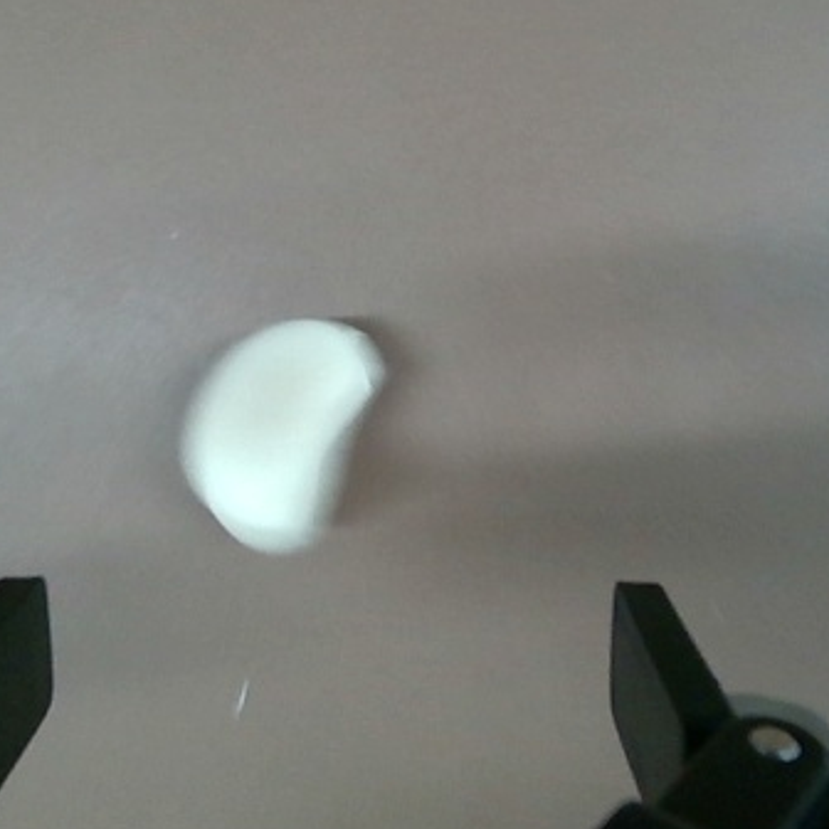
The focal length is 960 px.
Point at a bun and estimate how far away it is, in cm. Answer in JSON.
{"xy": [280, 435], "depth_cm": 29.4}
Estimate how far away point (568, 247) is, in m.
0.298
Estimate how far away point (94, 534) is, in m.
0.301
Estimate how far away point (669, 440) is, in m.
0.295
